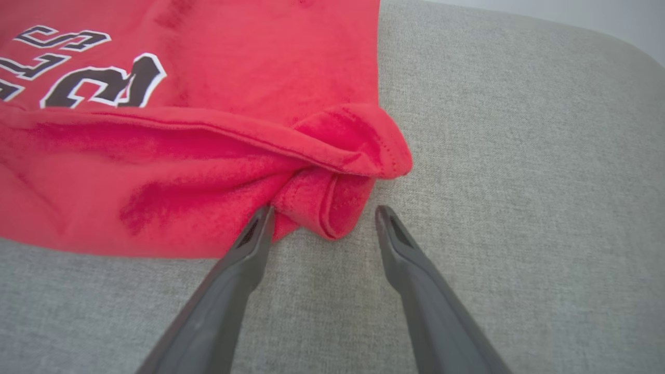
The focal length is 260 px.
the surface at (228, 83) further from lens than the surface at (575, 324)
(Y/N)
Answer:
Y
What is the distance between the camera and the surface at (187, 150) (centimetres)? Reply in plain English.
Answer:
The camera is separated from the surface at (187, 150) by 10.5 centimeters.
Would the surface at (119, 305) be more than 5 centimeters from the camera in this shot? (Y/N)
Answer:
Y
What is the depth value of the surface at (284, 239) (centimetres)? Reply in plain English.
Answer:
The surface at (284, 239) sits 11.2 centimeters from the camera.
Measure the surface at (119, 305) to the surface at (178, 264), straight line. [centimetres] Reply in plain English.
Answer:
The segment joining the surface at (119, 305) and the surface at (178, 264) has a length of 2.6 centimeters.
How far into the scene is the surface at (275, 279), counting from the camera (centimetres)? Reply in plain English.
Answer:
The camera sees the surface at (275, 279) at a depth of 10.4 centimeters.
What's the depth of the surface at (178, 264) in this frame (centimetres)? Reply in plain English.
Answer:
Relative to the camera, the surface at (178, 264) sits at a depth of 10.4 centimeters.
